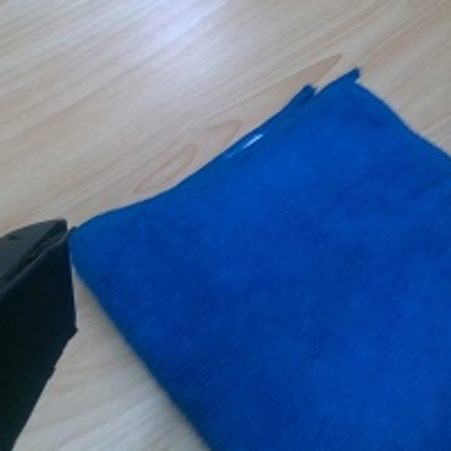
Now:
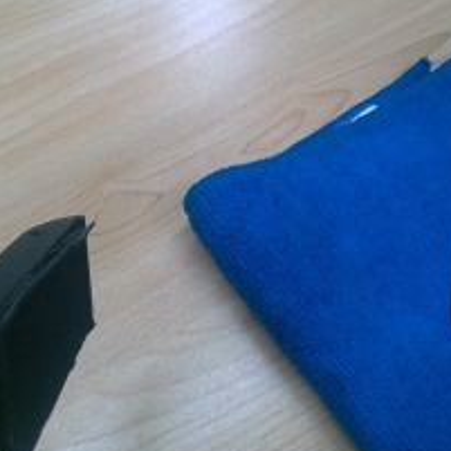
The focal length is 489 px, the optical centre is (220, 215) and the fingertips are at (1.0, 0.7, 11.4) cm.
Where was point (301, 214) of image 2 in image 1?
[176, 249]
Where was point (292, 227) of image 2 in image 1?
[166, 263]
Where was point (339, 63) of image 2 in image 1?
[233, 95]
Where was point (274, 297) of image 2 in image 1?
[145, 333]
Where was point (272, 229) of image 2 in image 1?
[144, 268]
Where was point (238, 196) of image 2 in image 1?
[113, 238]
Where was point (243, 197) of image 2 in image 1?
[116, 239]
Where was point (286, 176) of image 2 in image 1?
[165, 213]
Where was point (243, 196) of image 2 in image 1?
[117, 238]
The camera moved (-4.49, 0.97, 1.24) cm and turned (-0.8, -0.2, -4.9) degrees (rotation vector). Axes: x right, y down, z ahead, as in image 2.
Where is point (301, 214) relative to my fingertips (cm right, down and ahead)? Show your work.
Match in image 1: (176, 249)
Lens distortion: small
Without the rotation = (176, 249) rotated by (0.8, 0.2, 4.9) degrees = (175, 238)
Parallax in x = 175 - 301 = -126 px
Pixels from centre = 175 - 220 = -45 px
Depth = (focal length × move right - pixels from centre × move ahead) / parallax = (489 × (-4.49) - (-45) × 1.24) / (-126) = (-2195.61 - (-55.8)) / (-126) = -2139.81 / (-126) = 17.0 cm
Right of the camera = (x - centre x) × depth / focal length = (301 - 220) × 17.0 / 489 = 2.8 cm
Down from the camera = (y - centre y) × depth / focal length = (214 - 215) × 17.0 / 489 = 0.0 cm
Offset = (right, down, depth) - fingertips = (2.8, 0.0, 17.0) - (1.0, 0.7, 11.4) = (1.8, -0.7, 5.6) cm
Is that point where the fingertips would close? no
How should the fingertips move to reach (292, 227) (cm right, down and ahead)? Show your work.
Match in image 1: (166, 263)
Lens distortion: small
Without the rotation = (166, 263) rotated by (0.8, 0.2, 4.9) degrees = (164, 251)
Parallax in x = 164 - 292 = -128 px
Pixels from centre = 164 - 220 = -56 px
Depth = (focal length × move right - pixels from centre × move ahead) / parallax = (489 × (-4.49) - (-56) × 1.24) / (-128) = (-2195.61 - (-69.44)) / (-128) = -2126.17 / (-128) = 16.6 cm
Right of the camera = (x - centre x) × depth / focal length = (292 - 220) × 16.6 / 489 = 2.4 cm
Down from the camera = (y - centre y) × depth / focal length = (227 - 215) × 16.6 / 489 = 0.4 cm
Offset = (right, down, depth) - fingertips = (2.4, 0.4, 16.6) - (1.0, 0.7, 11.4) = (1.4, -0.3, 5.2) cm
Is that point where the fingertips would close? no
